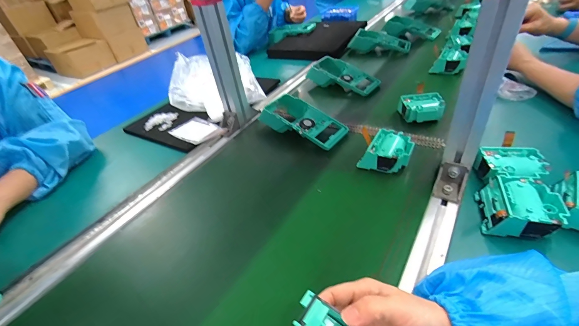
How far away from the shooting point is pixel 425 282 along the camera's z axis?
0.294 meters

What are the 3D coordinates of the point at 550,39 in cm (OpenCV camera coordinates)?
(64.3, -30.4, 71.3)

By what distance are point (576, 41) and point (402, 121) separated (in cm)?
50.4

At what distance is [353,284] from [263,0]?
3.506 ft

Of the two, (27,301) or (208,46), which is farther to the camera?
(208,46)

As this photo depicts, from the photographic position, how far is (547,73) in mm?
595

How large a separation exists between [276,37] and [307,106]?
0.622m

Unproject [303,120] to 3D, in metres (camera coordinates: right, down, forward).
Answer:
(0.030, -0.089, 0.611)

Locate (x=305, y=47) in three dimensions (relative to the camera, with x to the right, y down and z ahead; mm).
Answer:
(55, -400, 1003)

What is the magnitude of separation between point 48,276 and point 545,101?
90.5 centimetres

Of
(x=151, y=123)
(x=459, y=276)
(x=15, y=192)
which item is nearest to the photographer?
(x=459, y=276)

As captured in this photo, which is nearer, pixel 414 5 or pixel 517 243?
pixel 517 243

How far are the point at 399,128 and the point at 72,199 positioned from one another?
728mm

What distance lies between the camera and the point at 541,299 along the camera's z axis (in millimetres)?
233

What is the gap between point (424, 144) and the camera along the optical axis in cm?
53.1

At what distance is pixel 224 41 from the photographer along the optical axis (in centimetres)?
55.6

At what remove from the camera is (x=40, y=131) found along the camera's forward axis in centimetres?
57.3

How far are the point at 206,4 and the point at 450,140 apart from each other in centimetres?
46.1

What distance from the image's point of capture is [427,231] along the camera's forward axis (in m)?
0.382

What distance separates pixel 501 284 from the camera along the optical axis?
248 mm

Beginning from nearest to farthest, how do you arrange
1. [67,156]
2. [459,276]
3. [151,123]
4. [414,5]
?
[459,276] < [67,156] < [151,123] < [414,5]

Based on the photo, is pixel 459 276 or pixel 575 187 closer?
pixel 459 276

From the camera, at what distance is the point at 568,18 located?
2.174ft
